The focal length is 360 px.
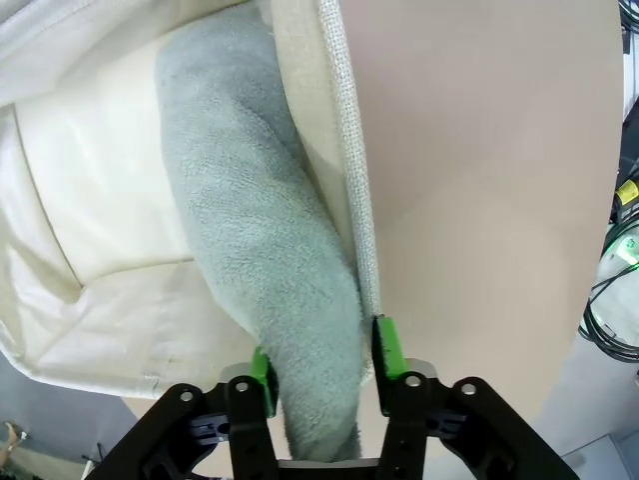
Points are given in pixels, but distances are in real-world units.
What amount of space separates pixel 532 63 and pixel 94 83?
32.9 centimetres

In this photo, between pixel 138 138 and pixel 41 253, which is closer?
pixel 138 138

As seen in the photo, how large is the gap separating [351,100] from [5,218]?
30.0cm

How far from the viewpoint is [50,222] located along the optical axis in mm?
264

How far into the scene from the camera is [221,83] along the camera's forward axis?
17.3 cm

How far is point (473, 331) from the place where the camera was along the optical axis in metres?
0.35

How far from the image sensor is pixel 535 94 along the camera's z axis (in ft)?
0.76

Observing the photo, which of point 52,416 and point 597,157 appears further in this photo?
point 52,416

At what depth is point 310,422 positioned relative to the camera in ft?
0.38

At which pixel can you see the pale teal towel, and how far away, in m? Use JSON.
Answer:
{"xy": [260, 250], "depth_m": 0.134}

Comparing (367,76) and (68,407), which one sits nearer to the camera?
(367,76)

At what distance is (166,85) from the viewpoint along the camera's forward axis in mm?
185

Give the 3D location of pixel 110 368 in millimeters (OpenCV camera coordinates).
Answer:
(-141, 84, 209)

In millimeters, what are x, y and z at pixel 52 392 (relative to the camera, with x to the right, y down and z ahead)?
(-1812, 1009, 1848)

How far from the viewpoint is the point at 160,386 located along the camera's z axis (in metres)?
0.20

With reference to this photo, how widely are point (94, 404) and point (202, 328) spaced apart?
7.696 ft

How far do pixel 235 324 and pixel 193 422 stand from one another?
132 millimetres

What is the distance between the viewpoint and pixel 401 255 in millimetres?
299
